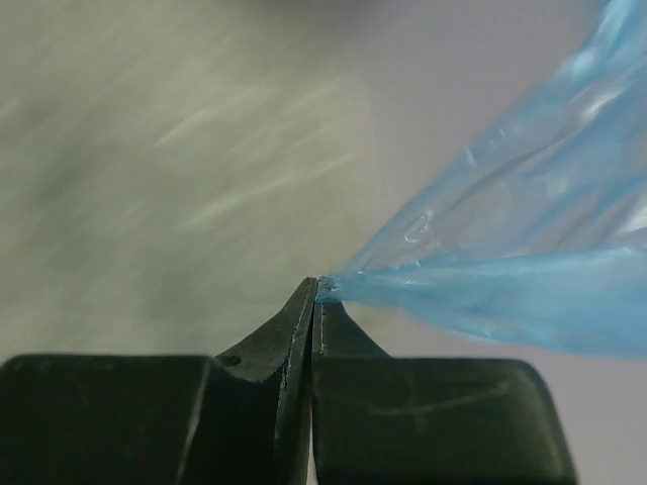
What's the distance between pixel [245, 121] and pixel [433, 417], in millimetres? They're about 546 millimetres apart.
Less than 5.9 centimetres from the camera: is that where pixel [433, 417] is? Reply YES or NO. YES
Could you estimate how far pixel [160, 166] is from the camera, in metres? 0.416 metres from the camera.
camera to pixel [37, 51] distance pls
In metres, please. Somewhere near 0.340 metres.
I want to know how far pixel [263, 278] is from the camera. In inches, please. Depth: 19.9 inches.
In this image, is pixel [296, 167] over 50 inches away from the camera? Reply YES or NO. NO
